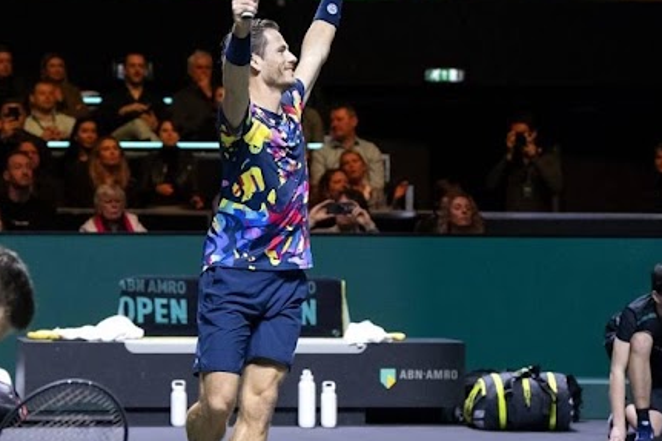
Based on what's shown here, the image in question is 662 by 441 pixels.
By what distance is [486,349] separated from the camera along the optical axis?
1651cm

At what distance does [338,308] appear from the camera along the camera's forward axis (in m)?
15.8

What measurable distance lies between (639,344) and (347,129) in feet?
16.1

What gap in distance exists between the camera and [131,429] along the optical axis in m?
15.1

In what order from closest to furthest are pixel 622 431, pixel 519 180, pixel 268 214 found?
pixel 268 214 < pixel 622 431 < pixel 519 180

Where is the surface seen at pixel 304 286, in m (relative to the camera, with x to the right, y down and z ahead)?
(-0.11, 0.28, 9.65)

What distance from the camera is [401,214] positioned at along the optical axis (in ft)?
56.4

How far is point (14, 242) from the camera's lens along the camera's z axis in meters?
16.1

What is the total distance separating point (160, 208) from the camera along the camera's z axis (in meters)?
17.1

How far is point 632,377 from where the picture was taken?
1384 cm

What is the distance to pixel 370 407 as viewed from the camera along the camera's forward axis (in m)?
15.6

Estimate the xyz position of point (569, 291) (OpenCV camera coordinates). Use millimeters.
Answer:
(1699, 505, 16524)

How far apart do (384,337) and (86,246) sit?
2.23 metres

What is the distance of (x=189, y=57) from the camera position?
20.7m

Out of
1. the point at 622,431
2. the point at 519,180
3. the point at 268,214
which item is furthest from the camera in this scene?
the point at 519,180

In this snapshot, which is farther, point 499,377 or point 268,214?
point 499,377

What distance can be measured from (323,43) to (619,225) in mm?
7408

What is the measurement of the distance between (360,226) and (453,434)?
7.48 ft

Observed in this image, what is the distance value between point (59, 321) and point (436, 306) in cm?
268

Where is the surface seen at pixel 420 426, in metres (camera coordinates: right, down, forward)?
(0.60, 1.39, 15.56)

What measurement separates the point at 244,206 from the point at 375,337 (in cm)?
630

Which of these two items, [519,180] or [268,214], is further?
[519,180]

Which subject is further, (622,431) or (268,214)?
(622,431)
